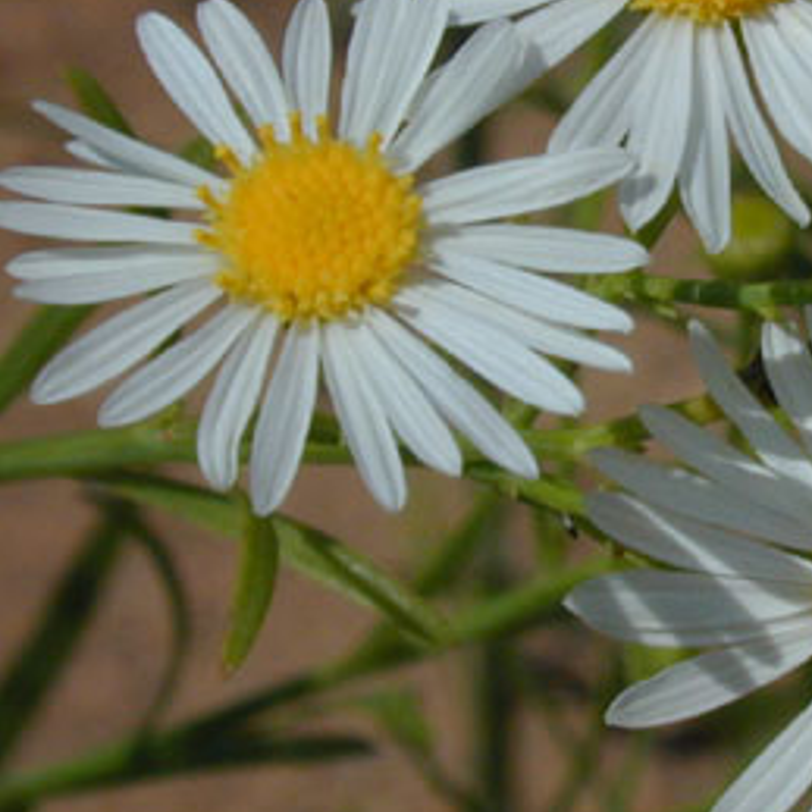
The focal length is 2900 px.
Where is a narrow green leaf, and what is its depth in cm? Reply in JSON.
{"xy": [293, 550], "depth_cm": 9.5}
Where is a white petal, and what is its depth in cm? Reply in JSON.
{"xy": [697, 609], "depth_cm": 9.8}
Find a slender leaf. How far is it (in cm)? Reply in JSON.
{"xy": [252, 590], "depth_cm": 8.9}
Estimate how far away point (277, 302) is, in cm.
9.9
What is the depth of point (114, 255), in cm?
9.8
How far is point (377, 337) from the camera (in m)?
0.10
